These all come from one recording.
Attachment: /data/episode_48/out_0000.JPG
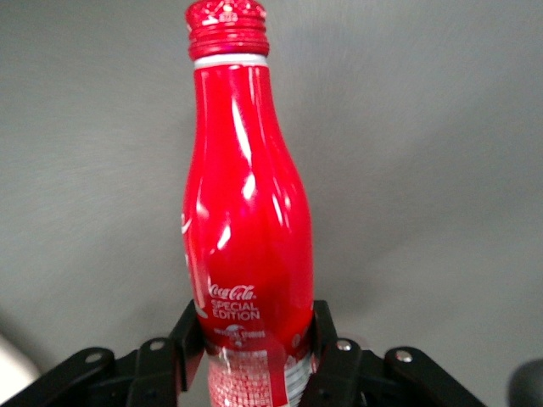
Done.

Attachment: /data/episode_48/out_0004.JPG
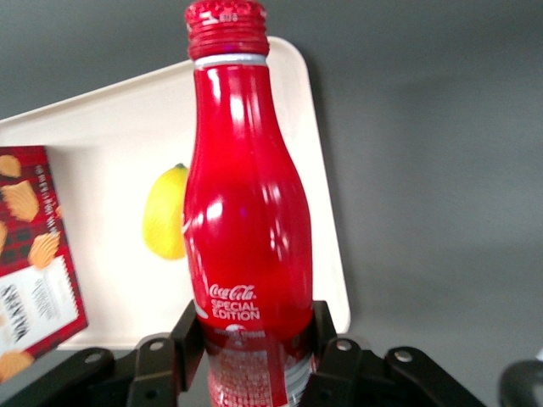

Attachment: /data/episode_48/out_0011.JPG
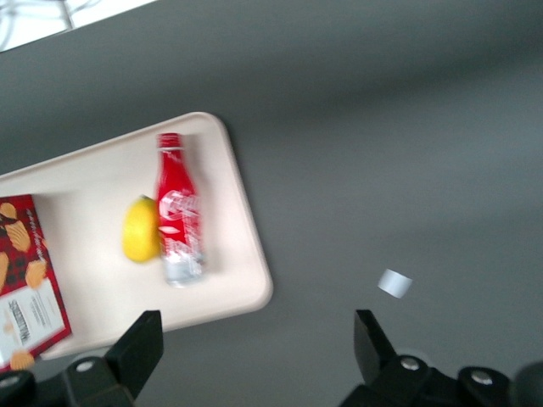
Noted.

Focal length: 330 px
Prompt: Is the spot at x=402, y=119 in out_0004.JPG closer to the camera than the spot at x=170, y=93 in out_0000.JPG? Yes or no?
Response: No.

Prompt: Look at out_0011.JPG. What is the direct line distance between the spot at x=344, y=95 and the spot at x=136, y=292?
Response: 39.2 centimetres.

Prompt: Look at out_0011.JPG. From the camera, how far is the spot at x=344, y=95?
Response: 41.9 centimetres.

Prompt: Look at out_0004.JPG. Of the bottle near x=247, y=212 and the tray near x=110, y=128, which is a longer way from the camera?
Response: The tray.

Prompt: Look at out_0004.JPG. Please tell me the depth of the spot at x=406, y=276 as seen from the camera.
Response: 26.9 centimetres.

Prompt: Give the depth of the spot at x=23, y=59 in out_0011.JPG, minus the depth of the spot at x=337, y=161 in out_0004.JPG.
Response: 17.2 centimetres.

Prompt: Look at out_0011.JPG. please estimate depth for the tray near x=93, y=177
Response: 45.2 centimetres.

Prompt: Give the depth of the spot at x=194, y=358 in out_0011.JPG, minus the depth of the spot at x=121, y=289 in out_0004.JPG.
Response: 11.9 centimetres.

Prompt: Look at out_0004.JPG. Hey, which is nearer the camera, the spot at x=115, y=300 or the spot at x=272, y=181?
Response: The spot at x=272, y=181.

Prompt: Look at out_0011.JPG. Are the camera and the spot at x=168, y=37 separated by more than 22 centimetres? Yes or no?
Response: Yes.

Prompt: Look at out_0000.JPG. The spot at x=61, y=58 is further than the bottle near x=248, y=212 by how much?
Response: 7.3 centimetres.

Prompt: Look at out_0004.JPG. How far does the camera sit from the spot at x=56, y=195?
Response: 34.2 centimetres.

